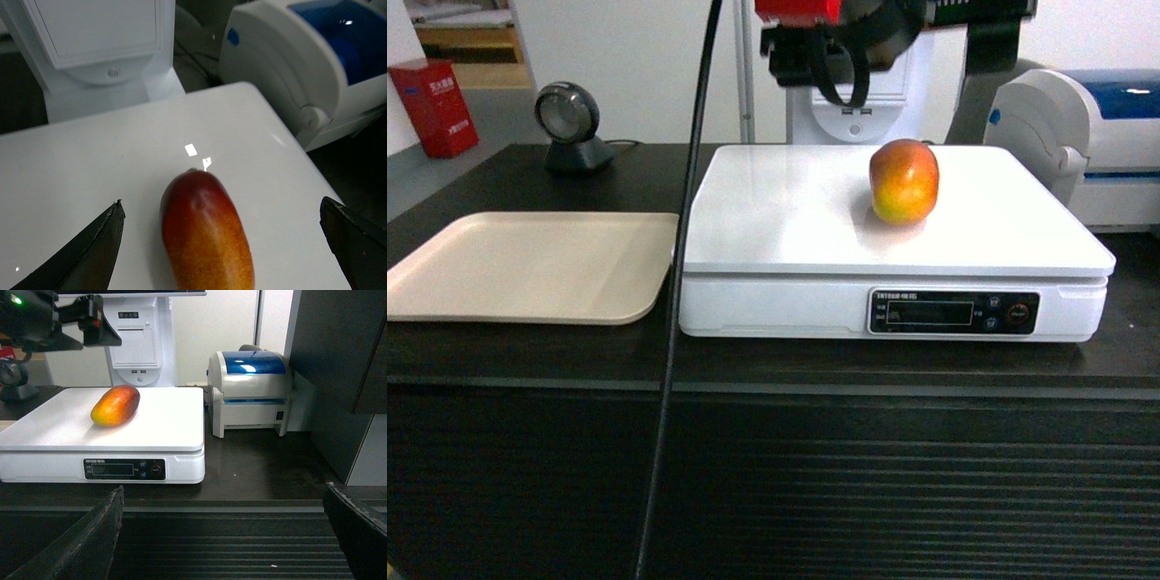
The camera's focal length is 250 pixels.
1. fingertips—the checkout at (241, 478) distance?
(a) 36.0cm
(b) 61.4cm
a
